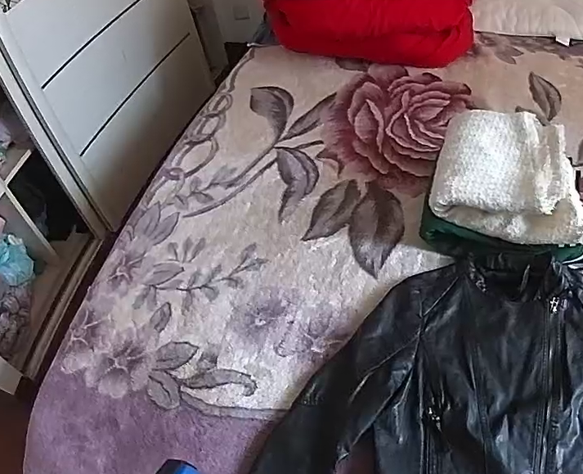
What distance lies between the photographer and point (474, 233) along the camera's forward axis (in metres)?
0.499

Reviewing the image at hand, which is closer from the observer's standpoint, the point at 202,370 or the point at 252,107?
the point at 202,370

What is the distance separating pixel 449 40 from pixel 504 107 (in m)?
0.154

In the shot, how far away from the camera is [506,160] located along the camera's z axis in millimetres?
495

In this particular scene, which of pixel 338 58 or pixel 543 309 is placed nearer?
pixel 543 309

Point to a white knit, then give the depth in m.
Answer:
[506, 174], 0.482 m

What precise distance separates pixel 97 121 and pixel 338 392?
71.6 cm

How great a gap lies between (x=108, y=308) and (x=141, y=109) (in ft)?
1.871

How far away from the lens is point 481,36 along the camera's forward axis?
0.819 metres

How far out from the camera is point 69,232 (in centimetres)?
95.8

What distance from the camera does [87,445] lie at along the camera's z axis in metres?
0.460

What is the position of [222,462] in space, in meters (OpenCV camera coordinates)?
(-0.069, 0.200, 0.427)

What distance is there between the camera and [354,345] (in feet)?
1.523

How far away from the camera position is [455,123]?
0.548 m

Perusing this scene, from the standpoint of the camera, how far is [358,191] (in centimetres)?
61.7

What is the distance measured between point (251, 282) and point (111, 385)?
0.624 ft

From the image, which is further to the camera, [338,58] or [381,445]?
[338,58]

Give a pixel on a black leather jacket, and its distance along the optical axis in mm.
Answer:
[498, 408], 400 mm

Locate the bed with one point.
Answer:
[208,268]

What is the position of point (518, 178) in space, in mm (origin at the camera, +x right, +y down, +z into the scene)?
(225, -64, 473)

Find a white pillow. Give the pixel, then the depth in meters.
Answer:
[539,2], 0.797 meters
